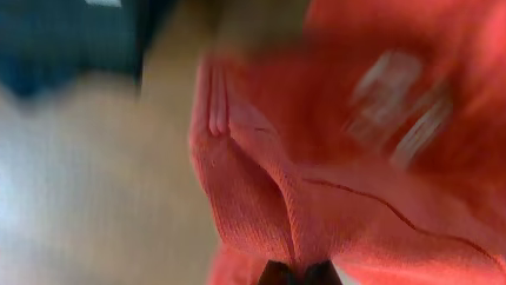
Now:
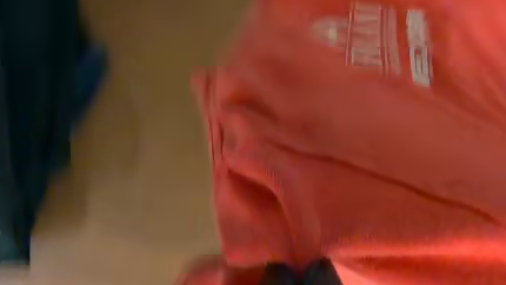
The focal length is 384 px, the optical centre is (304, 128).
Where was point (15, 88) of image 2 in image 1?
out of view
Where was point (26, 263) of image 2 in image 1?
[137, 86]
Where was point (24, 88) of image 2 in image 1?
out of view
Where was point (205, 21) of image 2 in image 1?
out of view
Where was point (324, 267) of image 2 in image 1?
on the gripper
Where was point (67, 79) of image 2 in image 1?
out of view
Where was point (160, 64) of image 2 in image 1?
out of view
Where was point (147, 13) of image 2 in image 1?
out of view
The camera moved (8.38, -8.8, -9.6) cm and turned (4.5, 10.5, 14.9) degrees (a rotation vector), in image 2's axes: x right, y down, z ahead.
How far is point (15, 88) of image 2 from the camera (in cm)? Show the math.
In image 1: out of view, so can't triangulate
Estimated depth ≈ 30.6 cm
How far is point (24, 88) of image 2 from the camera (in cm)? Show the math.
In image 1: out of view, so can't triangulate
Estimated depth ≈ 31.1 cm
